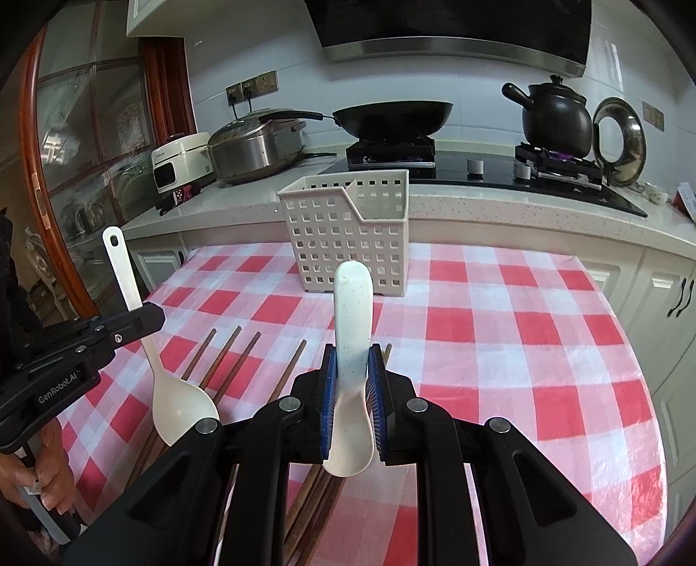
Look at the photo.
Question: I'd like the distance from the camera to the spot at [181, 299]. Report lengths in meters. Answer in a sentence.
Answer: The range from the camera to the spot at [181, 299] is 0.413 meters.

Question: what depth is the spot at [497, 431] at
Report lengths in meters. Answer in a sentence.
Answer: Along the camera's viewing axis, the spot at [497, 431] is 0.063 meters out.

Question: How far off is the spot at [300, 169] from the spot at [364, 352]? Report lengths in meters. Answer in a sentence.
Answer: Measured point to point, the spot at [364, 352] and the spot at [300, 169] are 0.752 meters apart.

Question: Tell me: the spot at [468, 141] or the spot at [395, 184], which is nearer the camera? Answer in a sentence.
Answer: Weighing the spot at [468, 141] against the spot at [395, 184] for camera distance, the nearer is the spot at [395, 184].

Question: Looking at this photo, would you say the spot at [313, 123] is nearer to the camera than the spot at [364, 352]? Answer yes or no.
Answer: No

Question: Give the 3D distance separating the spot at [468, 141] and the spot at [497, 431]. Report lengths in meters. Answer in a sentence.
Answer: The spot at [497, 431] lies at a distance from the spot at [468, 141] of about 0.996 meters.

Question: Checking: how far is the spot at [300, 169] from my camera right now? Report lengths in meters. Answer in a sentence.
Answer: The camera sees the spot at [300, 169] at a depth of 0.745 meters.

